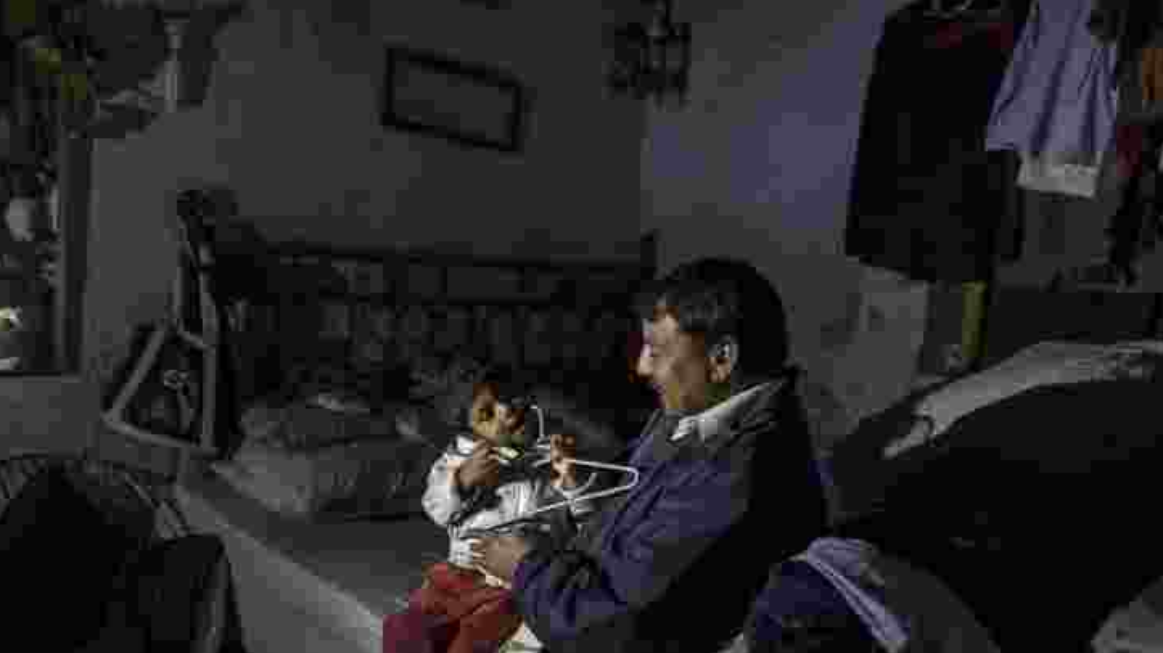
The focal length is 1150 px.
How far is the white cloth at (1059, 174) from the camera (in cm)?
344.3
